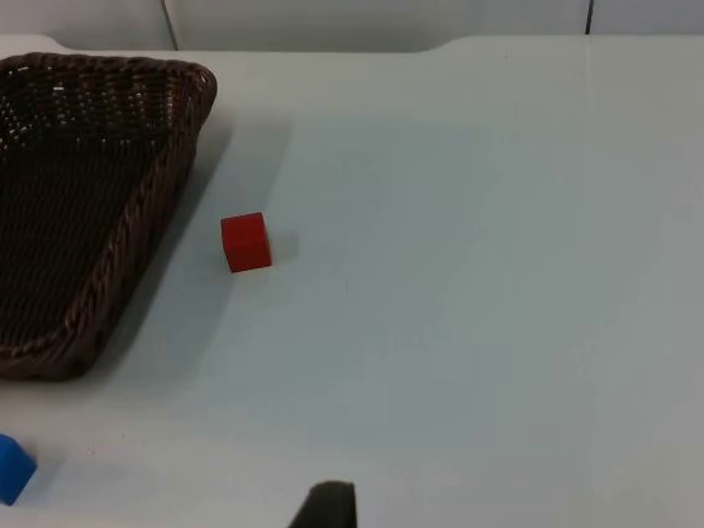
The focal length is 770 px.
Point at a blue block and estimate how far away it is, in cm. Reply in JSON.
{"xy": [8, 465], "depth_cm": 43.4}
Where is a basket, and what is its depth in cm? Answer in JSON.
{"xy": [90, 136], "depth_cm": 65.7}
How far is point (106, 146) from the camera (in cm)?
65.1
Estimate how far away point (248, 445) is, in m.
0.462
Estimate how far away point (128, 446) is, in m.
0.467
